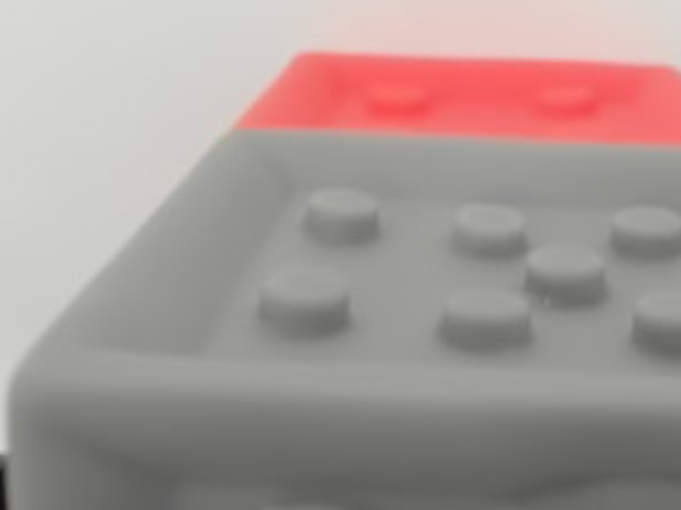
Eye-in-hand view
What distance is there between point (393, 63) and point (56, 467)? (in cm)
9.9 centimeters
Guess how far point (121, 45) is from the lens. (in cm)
16.5 centimeters
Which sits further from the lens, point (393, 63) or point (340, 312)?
point (393, 63)
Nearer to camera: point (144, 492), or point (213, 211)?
point (144, 492)
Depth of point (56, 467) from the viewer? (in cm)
6.9 centimeters
